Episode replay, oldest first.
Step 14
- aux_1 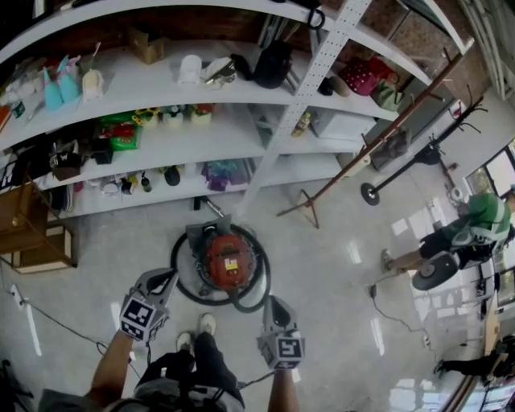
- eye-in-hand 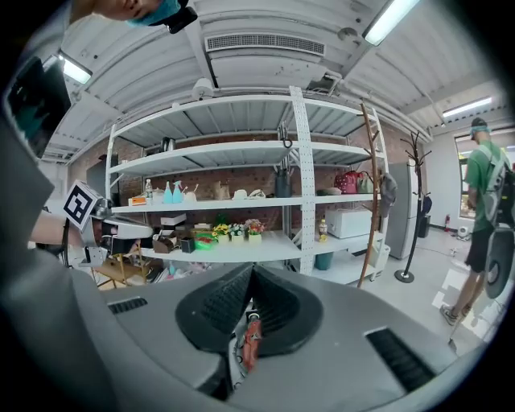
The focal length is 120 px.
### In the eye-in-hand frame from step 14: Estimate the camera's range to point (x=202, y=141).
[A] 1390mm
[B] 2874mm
A

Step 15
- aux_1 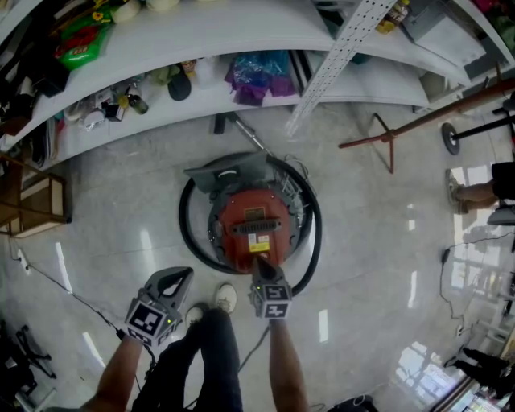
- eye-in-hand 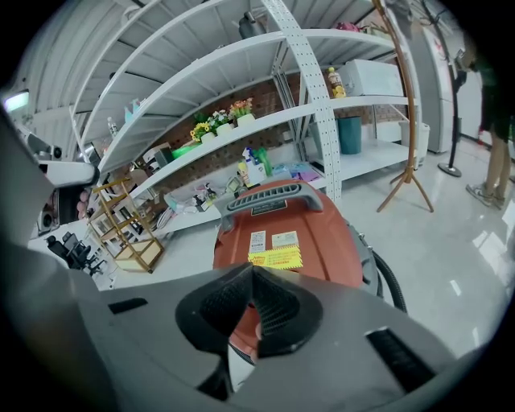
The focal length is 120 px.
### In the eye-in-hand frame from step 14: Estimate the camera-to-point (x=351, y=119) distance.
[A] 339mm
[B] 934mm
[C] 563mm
B

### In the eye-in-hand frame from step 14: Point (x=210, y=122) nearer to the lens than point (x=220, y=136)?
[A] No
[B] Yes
B

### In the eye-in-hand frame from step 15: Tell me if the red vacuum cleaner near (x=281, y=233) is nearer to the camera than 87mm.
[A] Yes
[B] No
B

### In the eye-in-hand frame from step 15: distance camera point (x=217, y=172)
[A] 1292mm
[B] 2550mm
A

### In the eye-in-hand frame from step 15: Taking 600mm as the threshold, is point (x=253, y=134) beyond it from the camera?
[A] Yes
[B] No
A

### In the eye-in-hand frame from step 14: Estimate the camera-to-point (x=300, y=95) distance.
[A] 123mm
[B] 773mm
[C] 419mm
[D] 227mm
B

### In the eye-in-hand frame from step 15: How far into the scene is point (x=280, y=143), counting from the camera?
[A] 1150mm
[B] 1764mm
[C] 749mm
A

